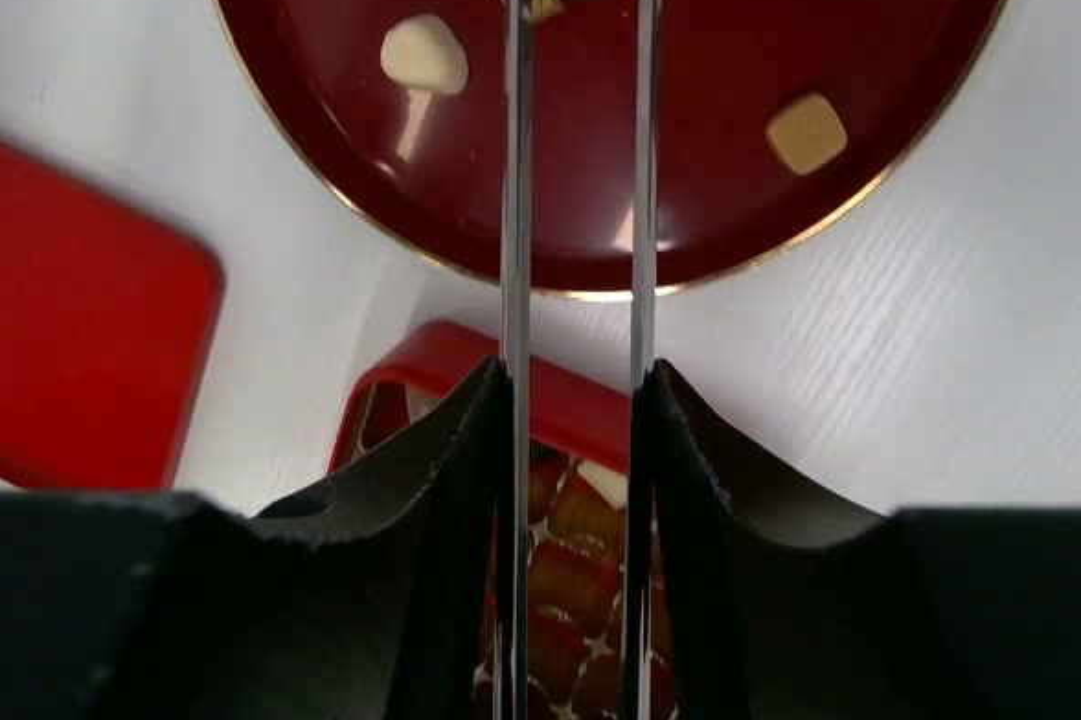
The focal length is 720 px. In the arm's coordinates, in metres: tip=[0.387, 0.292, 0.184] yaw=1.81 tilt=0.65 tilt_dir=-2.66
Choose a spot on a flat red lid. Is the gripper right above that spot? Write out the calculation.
Flat red lid: pixel (91, 338)
Where the gripper would land: (650, 233)
Gap right in the picture ~ -0.287 m
Gap up in the picture ~ -0.069 m
Picture right, in the arm's axes = (cos(yaw), sin(yaw)) = (cos(1.81), sin(1.81)) = (-0.237, 0.972)
Picture up, in the arm's axes = (-sin(yaw), cos(yaw)) = (-0.972, -0.237)
Move = gap right * picture right + gap up * picture up = -0.287 * (-0.237, 0.972) + (-0.069) * (-0.972, -0.237) = (0.135, -0.263) m
Target = tip + move = (0.387, 0.292) + (0.135, -0.263) = (0.522, 0.029) m
Distance to move = sqrt(0.135**2 + (-0.263)**2) = 0.296 m
Lined up (within 0.02 m)? 0.296 >= 0.02, so no
